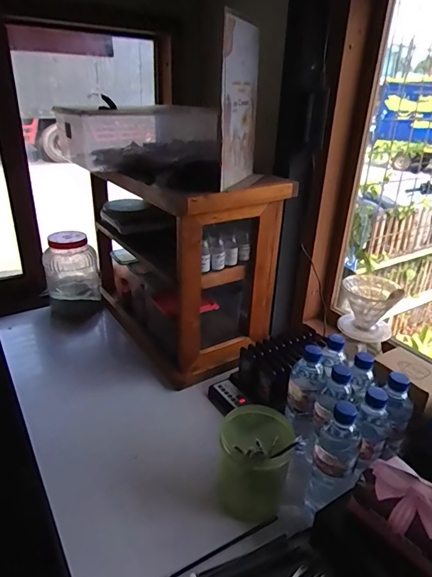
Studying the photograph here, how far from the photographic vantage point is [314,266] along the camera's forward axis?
41.87 inches

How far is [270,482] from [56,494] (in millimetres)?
374

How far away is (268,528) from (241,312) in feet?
1.69

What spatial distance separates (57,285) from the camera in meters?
1.17

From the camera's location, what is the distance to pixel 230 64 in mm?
687

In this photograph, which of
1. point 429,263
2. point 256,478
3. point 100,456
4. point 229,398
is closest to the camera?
point 256,478

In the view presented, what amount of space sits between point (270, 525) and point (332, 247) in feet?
2.20

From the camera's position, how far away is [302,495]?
710 millimetres

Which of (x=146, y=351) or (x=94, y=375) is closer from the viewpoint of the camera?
(x=94, y=375)

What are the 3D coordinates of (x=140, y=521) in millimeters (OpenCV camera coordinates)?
(-124, 383, 655)

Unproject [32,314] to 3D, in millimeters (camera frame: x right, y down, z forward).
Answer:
(-537, 77, 1163)

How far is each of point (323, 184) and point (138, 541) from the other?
806mm

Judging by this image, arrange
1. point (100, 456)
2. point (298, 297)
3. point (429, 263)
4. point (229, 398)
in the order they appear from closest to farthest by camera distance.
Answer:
point (100, 456) < point (229, 398) < point (298, 297) < point (429, 263)

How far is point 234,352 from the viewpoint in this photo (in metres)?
0.98

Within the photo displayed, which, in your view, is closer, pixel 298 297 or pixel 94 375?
pixel 94 375

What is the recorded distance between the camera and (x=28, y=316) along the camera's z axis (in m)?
1.15

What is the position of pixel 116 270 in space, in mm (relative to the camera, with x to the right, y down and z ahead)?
(-313, -55, 1250)

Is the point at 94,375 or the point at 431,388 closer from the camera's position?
the point at 431,388

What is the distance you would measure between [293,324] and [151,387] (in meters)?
0.45

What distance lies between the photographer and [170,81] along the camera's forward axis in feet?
4.00

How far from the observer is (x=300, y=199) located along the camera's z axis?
3.175 feet

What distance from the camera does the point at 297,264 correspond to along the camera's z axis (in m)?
1.08

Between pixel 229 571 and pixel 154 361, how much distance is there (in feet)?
1.79
